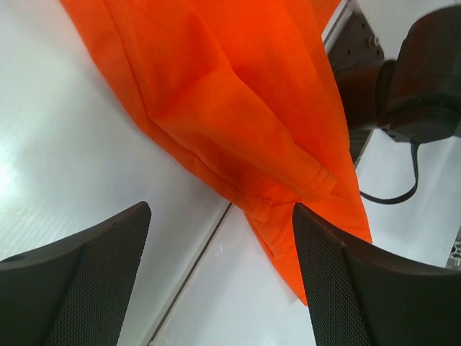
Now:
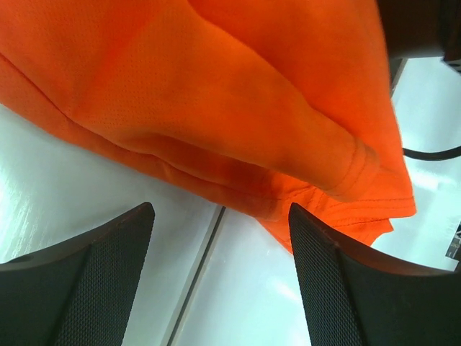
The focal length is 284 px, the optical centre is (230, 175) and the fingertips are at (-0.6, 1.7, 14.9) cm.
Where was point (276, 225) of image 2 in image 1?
[264, 227]
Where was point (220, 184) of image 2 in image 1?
[231, 183]
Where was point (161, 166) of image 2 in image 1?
[195, 161]
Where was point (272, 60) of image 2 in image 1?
[273, 110]
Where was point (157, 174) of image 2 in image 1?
[190, 168]
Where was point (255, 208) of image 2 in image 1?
[251, 207]
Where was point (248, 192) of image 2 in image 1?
[248, 193]
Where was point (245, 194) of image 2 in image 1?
[246, 195]
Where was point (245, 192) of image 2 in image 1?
[246, 193]
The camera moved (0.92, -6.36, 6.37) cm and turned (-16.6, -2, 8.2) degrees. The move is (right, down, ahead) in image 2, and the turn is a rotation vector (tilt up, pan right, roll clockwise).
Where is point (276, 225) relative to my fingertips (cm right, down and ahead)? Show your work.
Match in image 1: (264, 227)
Lens distortion: small
With the camera's turn undone = (264, 227) rotated by (16.6, 2, -8.2) degrees = (275, 138)
Parallax in y = 138 - 225 = -87 px
Pixels from centre = 138 - 175 = -37 px
Depth = (focal length * move down - pixels from centre * move ahead) / parallax = (284 * (-6.36) - (-37) * 6.37) / (-87) = (-1806.24 - (-235.69)) / (-87) = -1570.55 / (-87) = 18.1 cm
Right of the camera = (x - centre x) * depth / focal length = (276 - 230) * 18.1 / 284 = 2.9 cm
Down from the camera = (y - centre y) * depth / focal length = (225 - 175) * 18.1 / 284 = 3.2 cm
From the fingertips = (right, down, depth) - fingertips = (2.9, 3.2, 18.1) - (-0.6, 1.7, 14.9) = (3.5, 1.5, 3.2) cm
Between the fingers? no
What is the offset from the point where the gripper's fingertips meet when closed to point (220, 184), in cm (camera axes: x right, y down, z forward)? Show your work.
Match in image 1: (231, 183)
Lens distortion: small
With the camera's turn undone = (231, 183) rotated by (16.6, 2, -8.2) degrees = (236, 98)
Parallax in y = 98 - 184 = -86 px
Pixels from centre = 98 - 175 = -77 px
Depth = (focal length * move down - pixels from centre * move ahead) / parallax = (284 * (-6.36) - (-77) * 6.37) / (-86) = (-1806.24 - (-490.49)) / (-86) = -1315.75 / (-86) = 15.3 cm
Right of the camera = (x - centre x) * depth / focal length = (220 - 230) * 15.3 / 284 = -0.5 cm
Down from the camera = (y - centre y) * depth / focal length = (184 - 175) * 15.3 / 284 = 0.5 cm
From the fingertips = (right, down, depth) - fingertips = (-0.5, 0.5, 15.3) - (-0.6, 1.7, 14.9) = (0.1, -1.2, 0.4) cm
Between the fingers? maybe
